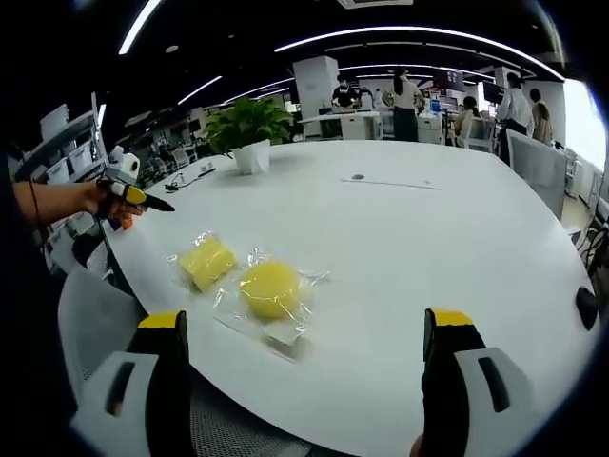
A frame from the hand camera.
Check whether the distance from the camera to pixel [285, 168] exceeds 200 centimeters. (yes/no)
no
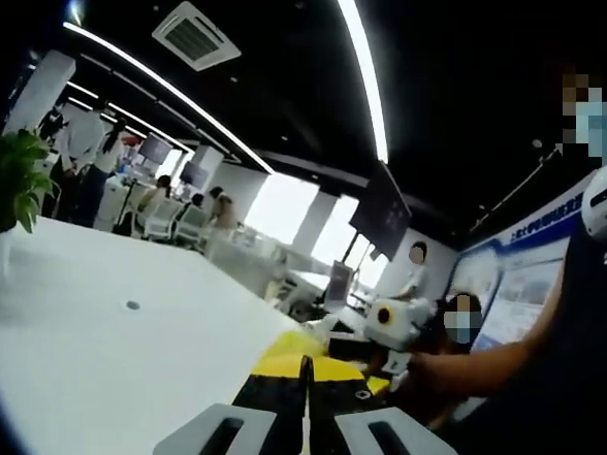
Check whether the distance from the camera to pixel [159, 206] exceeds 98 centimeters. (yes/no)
yes
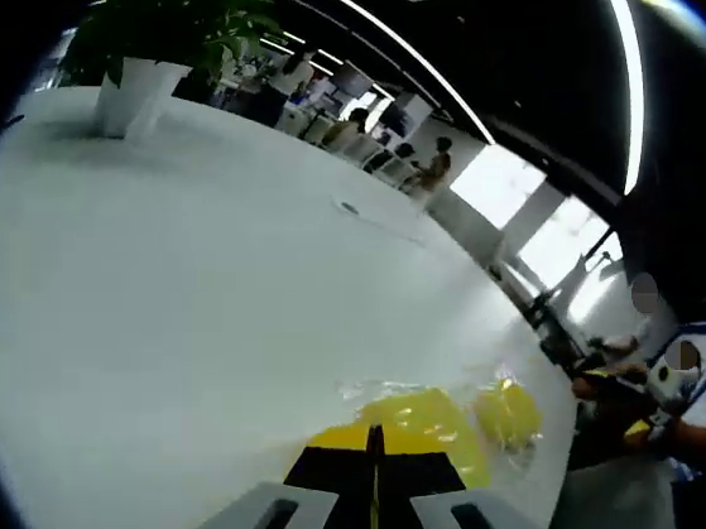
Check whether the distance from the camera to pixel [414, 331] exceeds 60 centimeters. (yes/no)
no
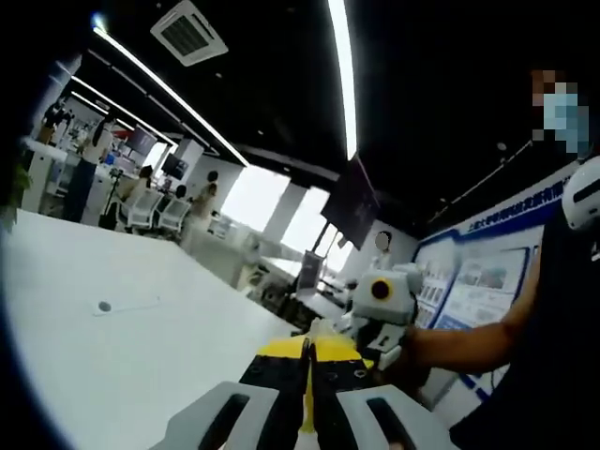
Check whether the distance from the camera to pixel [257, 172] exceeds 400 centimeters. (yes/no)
yes
